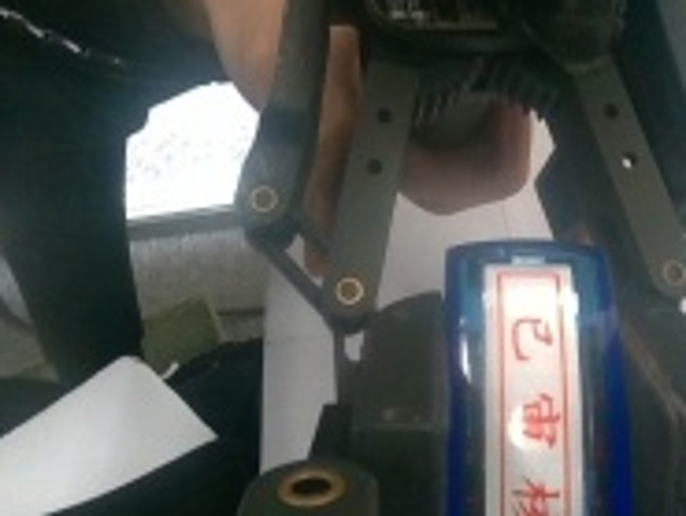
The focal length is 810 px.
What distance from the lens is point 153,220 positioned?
57.44 inches

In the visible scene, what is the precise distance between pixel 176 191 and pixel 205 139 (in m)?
0.143

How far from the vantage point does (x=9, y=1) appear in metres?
0.278

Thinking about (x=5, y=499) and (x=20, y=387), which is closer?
(x=5, y=499)

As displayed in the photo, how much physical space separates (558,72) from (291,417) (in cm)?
18.8

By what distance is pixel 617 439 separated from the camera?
8.2 centimetres

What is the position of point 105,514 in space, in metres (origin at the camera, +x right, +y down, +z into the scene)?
(-0.089, 0.098, 0.314)

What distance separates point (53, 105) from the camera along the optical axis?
30.5cm

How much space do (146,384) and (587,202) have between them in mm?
256

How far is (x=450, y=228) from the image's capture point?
0.359 metres

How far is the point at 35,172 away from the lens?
0.438 meters

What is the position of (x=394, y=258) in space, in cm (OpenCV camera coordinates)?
(2.4, 0.0, 35.2)

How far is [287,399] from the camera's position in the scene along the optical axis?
0.312m

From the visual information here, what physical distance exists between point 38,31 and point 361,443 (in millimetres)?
245

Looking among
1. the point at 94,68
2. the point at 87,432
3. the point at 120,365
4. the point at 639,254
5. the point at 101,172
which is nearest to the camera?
the point at 639,254

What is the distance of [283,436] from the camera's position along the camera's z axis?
30.1 cm

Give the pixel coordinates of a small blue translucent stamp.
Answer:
(535, 443)

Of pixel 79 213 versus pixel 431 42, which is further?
pixel 79 213
